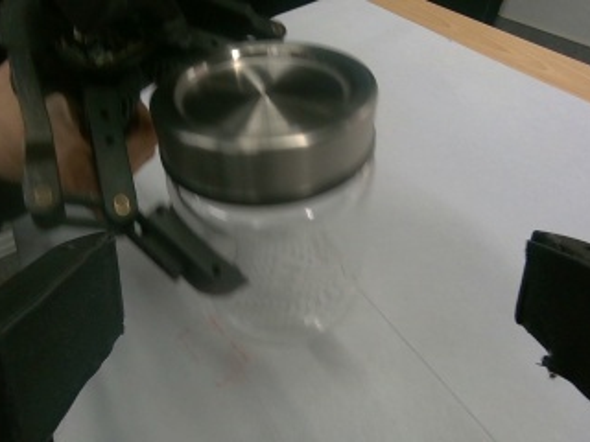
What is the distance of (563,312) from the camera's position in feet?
0.27

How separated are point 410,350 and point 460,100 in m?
0.27

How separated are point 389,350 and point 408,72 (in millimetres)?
314

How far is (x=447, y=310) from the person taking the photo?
0.26 metres

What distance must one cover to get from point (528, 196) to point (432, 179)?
0.235 feet

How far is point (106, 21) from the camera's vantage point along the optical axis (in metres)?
0.12

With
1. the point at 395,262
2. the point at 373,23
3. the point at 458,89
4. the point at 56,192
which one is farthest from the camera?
the point at 373,23

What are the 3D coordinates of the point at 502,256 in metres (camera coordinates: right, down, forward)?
(0.143, 0.025, 0.280)

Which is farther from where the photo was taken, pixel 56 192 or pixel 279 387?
pixel 279 387

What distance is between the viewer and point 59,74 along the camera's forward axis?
137mm

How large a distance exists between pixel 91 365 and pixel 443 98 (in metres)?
0.41

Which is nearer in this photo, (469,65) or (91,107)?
(91,107)

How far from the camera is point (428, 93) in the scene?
0.41 metres

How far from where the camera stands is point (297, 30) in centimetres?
51.0

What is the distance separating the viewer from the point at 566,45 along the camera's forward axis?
1.60 meters

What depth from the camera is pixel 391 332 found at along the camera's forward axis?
0.819 feet

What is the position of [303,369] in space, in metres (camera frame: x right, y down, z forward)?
(0.005, 0.088, 0.238)

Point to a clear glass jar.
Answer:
(284, 267)
